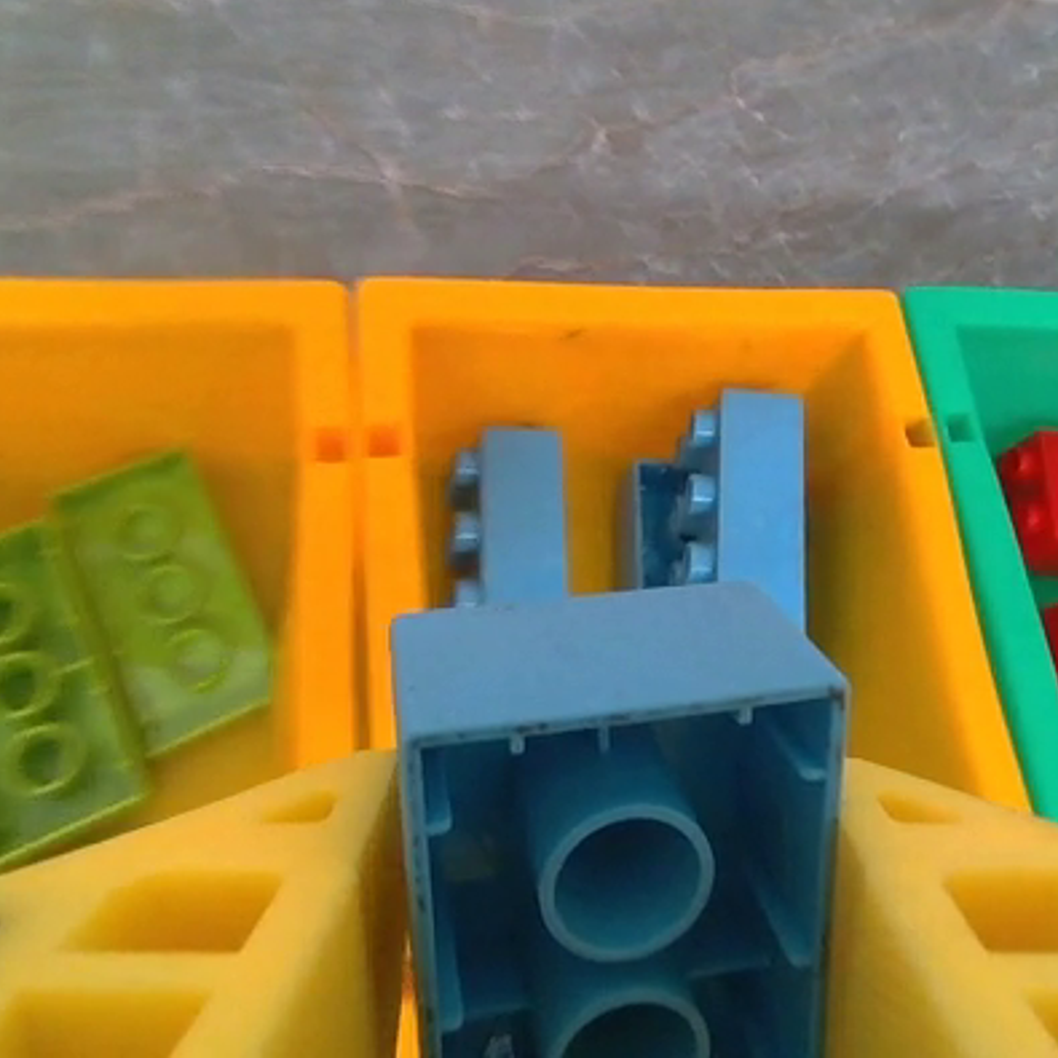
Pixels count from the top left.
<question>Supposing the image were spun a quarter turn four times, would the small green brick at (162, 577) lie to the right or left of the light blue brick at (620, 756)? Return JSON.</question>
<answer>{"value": "left"}</answer>
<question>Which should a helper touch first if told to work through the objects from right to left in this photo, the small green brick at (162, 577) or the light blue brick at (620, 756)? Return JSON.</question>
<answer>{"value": "the light blue brick"}</answer>
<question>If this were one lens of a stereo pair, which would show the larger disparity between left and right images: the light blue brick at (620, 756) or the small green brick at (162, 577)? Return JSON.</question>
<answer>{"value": "the light blue brick"}</answer>
